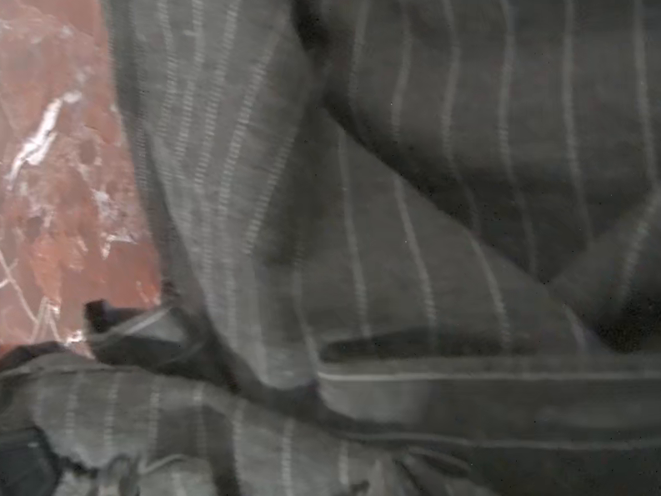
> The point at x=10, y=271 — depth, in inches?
14.1 inches
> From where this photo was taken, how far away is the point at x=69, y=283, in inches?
11.8 inches
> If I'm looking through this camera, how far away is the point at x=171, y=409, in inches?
5.0 inches
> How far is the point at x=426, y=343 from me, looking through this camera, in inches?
4.2 inches
